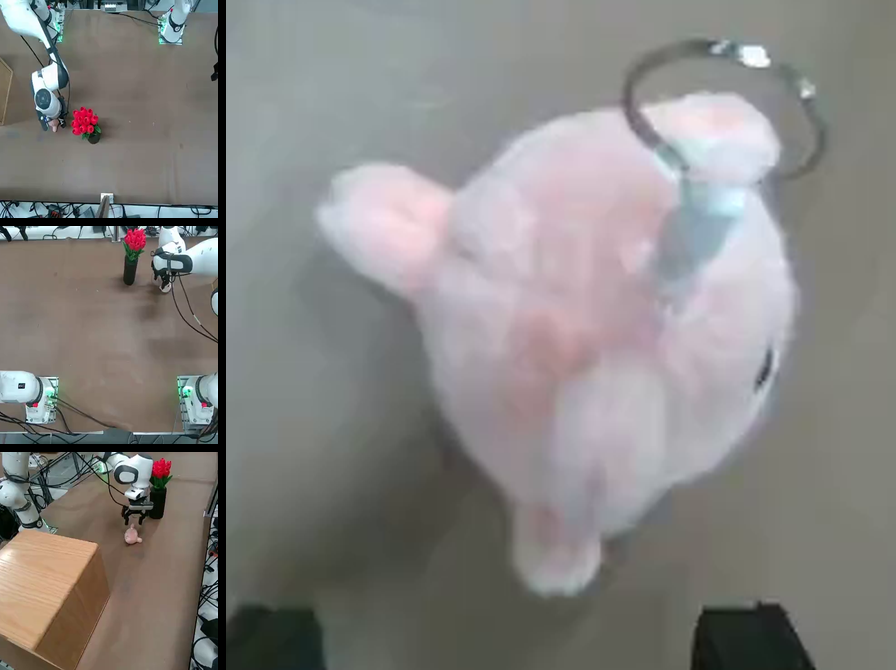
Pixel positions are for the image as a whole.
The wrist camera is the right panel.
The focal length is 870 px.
1. what depth is the point at (x=753, y=61) at
No need to be exact. Answer in a sentence.
Along the camera's viewing axis, the point at (x=753, y=61) is 221 mm out.
2. The point at (x=774, y=527) is less than 400 mm from camera, true?
yes
3. What's the distance to the point at (x=809, y=155) from the camera position? No need to be exact. Answer in a sentence.
The point at (x=809, y=155) appears at a camera distance of 226 mm.
4. How far is the point at (x=809, y=155) from the point at (x=476, y=649)? No need to be exact. Answer in a sentence.
Between the point at (x=809, y=155) and the point at (x=476, y=649), the distance is 154 mm.
5. Work out how far the point at (x=813, y=256) is from the camera's viewpoint. No need to be exact. Answer in a sentence.
In camera coordinates, the point at (x=813, y=256) has a depth of 229 mm.
6. The point at (x=753, y=61) and the point at (x=285, y=106): distance? No need to be exact. Answer in a sentence.
Taking depth into account, the point at (x=753, y=61) and the point at (x=285, y=106) are 116 mm apart.
7. The point at (x=813, y=256) is how far from the point at (x=448, y=624)? No need to be exact. Answer in a sentence.
Going straight from the point at (x=448, y=624) to the point at (x=813, y=256) covers 135 mm.
8. quick q: the point at (x=448, y=624) under 550 mm from the cam?
yes
